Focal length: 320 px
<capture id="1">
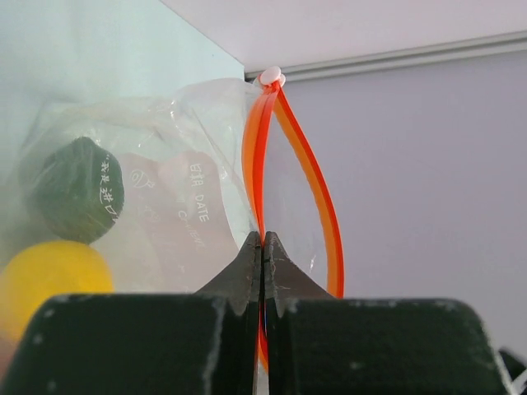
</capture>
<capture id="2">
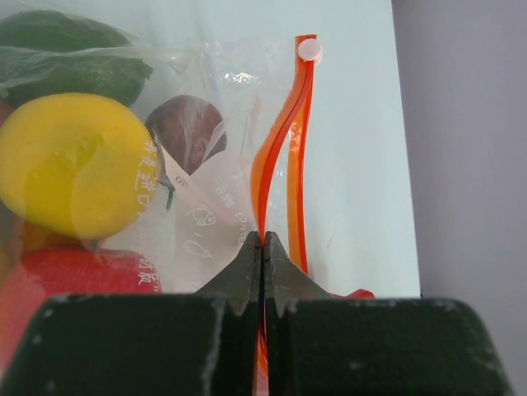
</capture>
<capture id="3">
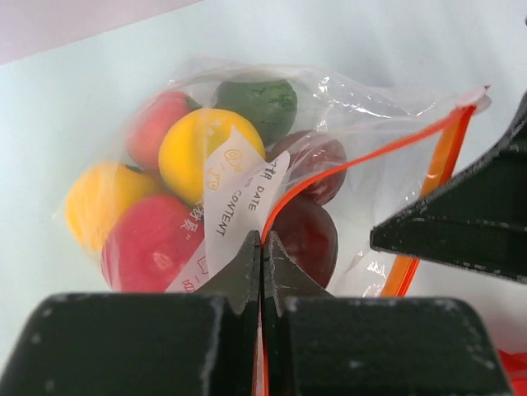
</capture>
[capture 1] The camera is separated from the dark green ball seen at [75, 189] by 276 millimeters.
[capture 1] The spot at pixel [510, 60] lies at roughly 589 millimeters from the camera.
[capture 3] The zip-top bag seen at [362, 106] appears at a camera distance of 299 millimeters.
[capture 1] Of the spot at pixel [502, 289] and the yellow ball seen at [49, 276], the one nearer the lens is the yellow ball seen at [49, 276].
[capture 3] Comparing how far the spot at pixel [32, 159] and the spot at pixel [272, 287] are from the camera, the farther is the spot at pixel [32, 159].
